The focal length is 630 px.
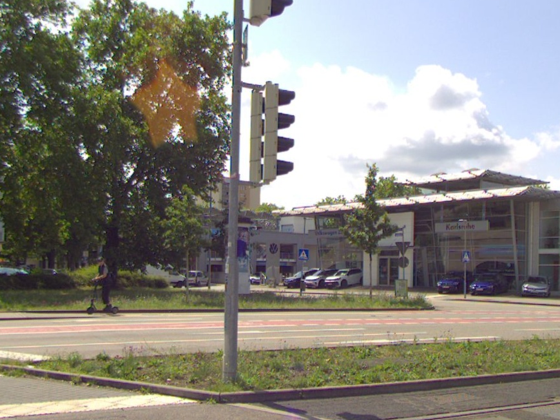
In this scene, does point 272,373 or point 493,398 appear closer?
point 493,398

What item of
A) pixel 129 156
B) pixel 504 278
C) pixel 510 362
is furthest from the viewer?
pixel 504 278

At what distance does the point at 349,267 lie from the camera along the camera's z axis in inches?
2296

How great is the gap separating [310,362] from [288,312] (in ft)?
47.5

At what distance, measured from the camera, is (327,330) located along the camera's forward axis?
51.8 feet

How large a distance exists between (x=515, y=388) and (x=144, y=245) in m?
34.3

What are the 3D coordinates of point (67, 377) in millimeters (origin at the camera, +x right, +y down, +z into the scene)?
(-2581, 1951, 7484)

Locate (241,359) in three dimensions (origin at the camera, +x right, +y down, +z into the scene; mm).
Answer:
(-567, 2096, 9080)

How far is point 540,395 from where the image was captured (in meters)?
7.74

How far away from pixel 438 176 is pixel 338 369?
177ft

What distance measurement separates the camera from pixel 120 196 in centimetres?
3685

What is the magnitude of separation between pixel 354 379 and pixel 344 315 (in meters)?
14.9

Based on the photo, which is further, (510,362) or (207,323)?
(207,323)

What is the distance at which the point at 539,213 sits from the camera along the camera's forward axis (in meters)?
49.8

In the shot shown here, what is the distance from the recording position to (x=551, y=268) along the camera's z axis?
164ft

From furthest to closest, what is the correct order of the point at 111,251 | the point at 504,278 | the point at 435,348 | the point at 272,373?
1. the point at 504,278
2. the point at 111,251
3. the point at 435,348
4. the point at 272,373

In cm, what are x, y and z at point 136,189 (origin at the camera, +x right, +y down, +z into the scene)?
(-994, -137, 4403)

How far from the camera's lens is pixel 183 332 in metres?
15.1

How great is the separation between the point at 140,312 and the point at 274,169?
16.3 meters

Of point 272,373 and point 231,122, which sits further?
point 272,373

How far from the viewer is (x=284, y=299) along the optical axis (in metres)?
31.2

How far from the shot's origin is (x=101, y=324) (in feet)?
55.3

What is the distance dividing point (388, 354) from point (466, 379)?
197cm
